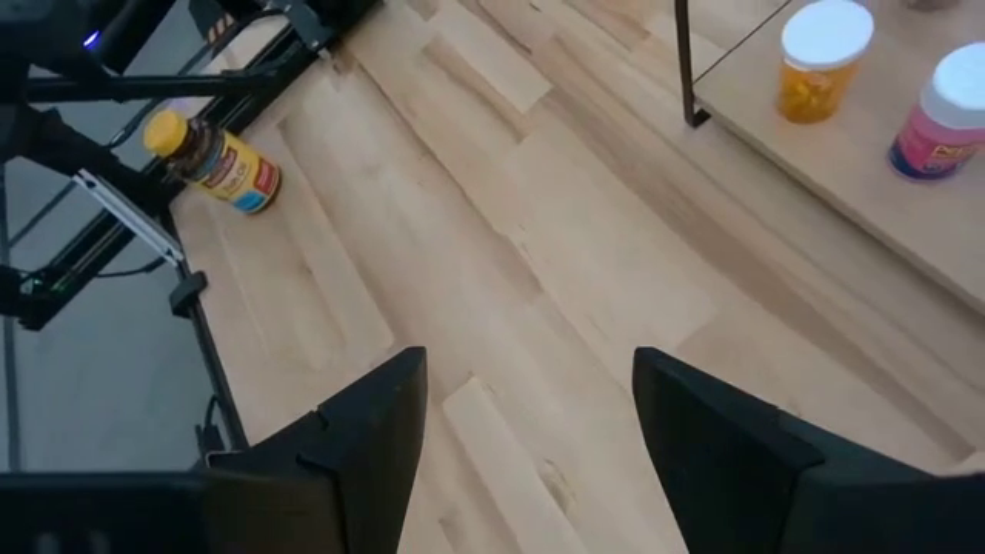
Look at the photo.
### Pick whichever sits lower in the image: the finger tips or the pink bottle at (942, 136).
the finger tips

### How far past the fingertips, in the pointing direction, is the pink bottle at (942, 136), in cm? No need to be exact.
18cm

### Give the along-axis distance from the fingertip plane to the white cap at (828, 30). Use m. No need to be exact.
0.22m

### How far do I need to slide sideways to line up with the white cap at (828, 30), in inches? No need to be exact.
right by 7in

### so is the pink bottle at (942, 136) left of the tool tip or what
no

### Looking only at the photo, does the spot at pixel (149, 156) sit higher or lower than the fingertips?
higher

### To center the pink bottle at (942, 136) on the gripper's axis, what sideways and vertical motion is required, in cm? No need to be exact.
right by 23cm, up by 4cm

